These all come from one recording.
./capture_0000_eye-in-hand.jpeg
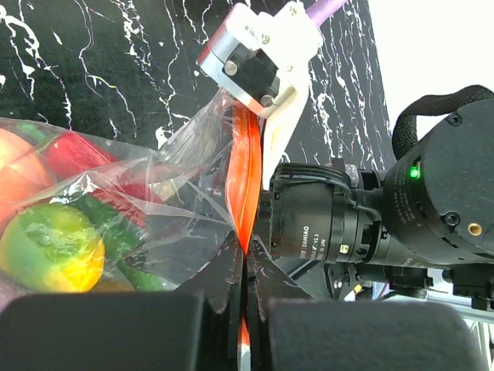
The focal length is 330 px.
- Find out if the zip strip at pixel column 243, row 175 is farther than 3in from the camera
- Yep
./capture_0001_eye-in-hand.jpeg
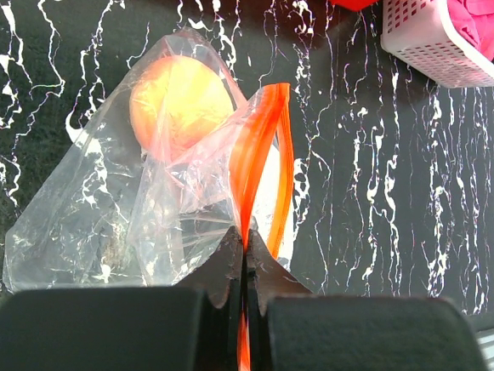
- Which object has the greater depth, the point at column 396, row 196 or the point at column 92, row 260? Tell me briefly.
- The point at column 396, row 196, by depth.
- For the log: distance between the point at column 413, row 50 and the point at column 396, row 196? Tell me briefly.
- roughly 7.9in
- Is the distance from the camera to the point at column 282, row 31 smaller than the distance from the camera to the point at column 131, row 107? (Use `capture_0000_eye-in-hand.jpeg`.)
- Yep
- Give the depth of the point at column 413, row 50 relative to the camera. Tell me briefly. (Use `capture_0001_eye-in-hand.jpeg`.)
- The camera is 17.7in from the point at column 413, row 50.
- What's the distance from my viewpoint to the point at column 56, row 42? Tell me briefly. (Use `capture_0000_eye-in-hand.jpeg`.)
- Looks like 11.3in.
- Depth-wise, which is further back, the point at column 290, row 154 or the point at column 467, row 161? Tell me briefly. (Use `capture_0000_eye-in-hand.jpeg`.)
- The point at column 290, row 154 is the farther one.
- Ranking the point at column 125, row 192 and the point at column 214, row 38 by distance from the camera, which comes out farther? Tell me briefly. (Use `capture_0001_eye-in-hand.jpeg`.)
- Farther: the point at column 214, row 38
